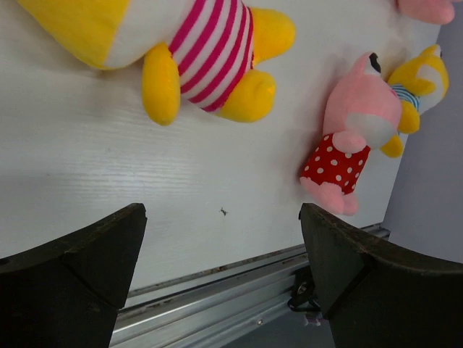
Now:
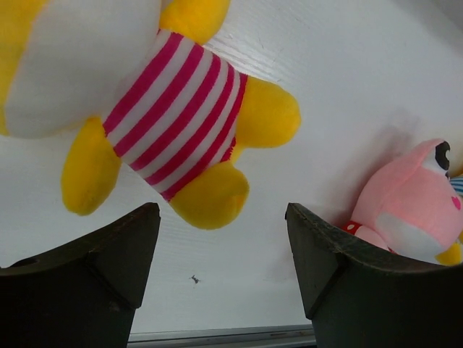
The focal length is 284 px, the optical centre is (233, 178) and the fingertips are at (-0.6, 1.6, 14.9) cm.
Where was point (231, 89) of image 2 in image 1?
[246, 16]
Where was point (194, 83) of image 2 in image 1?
[225, 11]
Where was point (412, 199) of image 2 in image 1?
[366, 96]
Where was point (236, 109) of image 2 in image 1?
[251, 31]
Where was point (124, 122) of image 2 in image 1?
[185, 43]
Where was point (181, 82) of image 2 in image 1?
[218, 12]
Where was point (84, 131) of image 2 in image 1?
[152, 56]
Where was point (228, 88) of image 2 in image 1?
[244, 16]
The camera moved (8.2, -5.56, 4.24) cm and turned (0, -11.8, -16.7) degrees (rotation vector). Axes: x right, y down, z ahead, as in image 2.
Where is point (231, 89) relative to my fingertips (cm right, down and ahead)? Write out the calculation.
In image 1: (246, 16)
Lens distortion: small
With the camera's turn undone = (246, 16) rotated by (0, 11.8, 16.7) degrees = (354, 28)
Shift in x = 354 - 231 = 123 px
Pixels from centre = 354 - 233 = 121 px
Depth = (focal length * move right - pixels from centre * move ahead) / shift = (284 * 8.2 - 121 * 4.24) / 123 = (2328.8 - 513.04) / 123 = 1815.76 / 123 = 14.8 cm
Right of the camera = (x - centre x) * depth / focal length = (231 - 233) * 14.8 / 284 = -0.1 cm
Down from the camera = (y - centre y) * depth / focal length = (89 - 178) * 14.8 / 284 = -4.6 cm
From the fingertips = (right, down, depth) - fingertips = (-0.1, -4.6, 14.8) - (-0.6, 1.6, 14.9) = (0.5, -6.2, -0.1) cm
Between the fingers? no
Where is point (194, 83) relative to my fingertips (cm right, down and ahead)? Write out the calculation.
In image 1: (225, 11)
Lens distortion: small
With the camera's turn undone = (225, 11) rotated by (0, 11.8, 16.7) degrees = (334, 19)
Shift in x = 334 - 194 = 140 px
Pixels from centre = 334 - 233 = 101 px
Depth = (focal length * move right - pixels from centre * move ahead) / shift = (284 * 8.2 - 101 * 4.24) / 140 = (2328.8 - 428.24) / 140 = 1900.56 / 140 = 13.6 cm
Right of the camera = (x - centre x) * depth / focal length = (194 - 233) * 13.6 / 284 = -1.9 cm
Down from the camera = (y - centre y) * depth / focal length = (83 - 178) * 13.6 / 284 = -4.5 cm
From the fingertips = (right, down, depth) - fingertips = (-1.9, -4.5, 13.6) - (-0.6, 1.6, 14.9) = (-1.3, -6.1, -1.3) cm
Between the fingers? no
